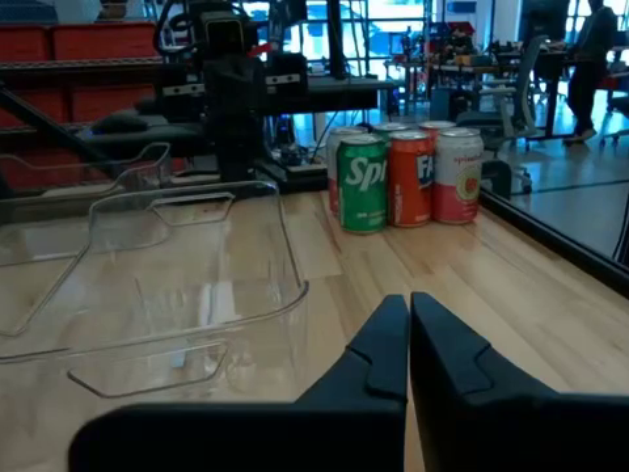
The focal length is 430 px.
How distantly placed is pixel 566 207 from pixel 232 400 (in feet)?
9.122

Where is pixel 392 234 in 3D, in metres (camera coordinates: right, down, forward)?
(0.102, -0.002, 0.548)

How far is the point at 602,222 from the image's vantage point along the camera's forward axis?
2.320 metres

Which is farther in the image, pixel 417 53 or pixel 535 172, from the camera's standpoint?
pixel 417 53

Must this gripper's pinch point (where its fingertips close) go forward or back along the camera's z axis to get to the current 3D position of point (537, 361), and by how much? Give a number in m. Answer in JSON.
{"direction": "forward", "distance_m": 0.206}

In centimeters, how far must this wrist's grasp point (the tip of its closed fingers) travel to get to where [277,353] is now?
25.7

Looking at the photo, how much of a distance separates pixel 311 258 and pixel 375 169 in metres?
0.138

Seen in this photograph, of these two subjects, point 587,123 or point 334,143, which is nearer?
point 334,143

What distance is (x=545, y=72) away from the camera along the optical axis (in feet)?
11.595

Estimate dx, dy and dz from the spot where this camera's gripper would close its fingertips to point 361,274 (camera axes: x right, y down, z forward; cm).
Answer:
(3.0, 2.3, 34.9)

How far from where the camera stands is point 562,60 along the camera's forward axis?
11.410 ft

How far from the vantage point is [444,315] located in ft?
0.287

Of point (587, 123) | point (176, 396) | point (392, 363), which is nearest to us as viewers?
point (392, 363)

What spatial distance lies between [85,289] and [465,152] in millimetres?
472

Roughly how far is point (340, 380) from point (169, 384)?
302 millimetres

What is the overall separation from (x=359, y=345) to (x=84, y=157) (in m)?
0.712

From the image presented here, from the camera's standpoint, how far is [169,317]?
0.416 meters

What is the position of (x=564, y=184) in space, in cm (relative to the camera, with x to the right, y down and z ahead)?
(180.2, -37.4, 290.7)

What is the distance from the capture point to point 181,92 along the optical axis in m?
0.565

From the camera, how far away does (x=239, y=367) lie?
0.339 meters

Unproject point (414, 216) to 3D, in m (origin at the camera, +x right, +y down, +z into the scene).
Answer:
(0.136, -0.025, 0.563)

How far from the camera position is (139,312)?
43.1 centimetres

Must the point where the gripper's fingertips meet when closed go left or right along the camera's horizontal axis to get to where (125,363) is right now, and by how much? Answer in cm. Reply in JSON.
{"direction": "left", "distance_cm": 17.2}

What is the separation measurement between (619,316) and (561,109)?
4.140 metres

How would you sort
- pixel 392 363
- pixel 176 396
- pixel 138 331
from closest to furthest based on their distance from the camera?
pixel 392 363 → pixel 176 396 → pixel 138 331

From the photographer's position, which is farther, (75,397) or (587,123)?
(587,123)

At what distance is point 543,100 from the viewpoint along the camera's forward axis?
368.7 cm
